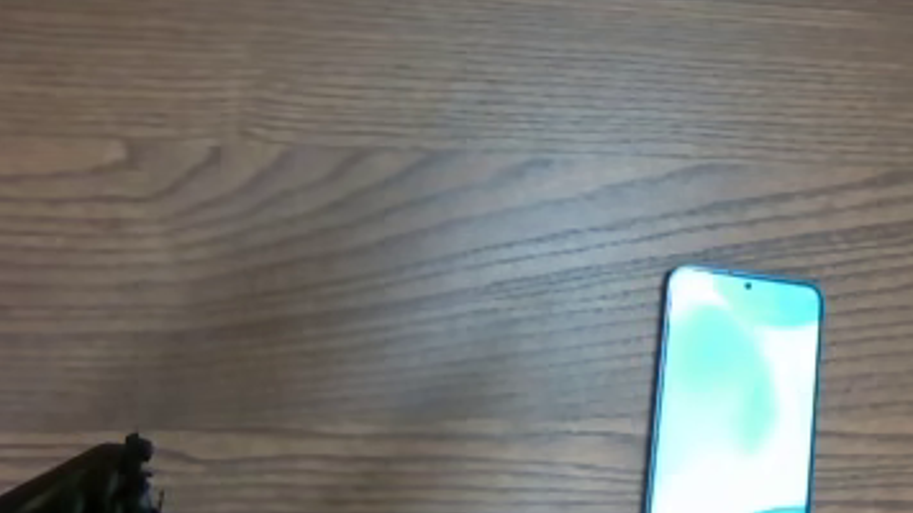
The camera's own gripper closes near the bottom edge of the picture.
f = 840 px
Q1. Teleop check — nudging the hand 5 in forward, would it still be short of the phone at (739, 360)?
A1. yes

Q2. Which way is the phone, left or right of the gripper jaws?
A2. right

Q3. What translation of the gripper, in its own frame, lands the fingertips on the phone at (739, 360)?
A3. 3.4 in right, 6.4 in down and 9.4 in forward

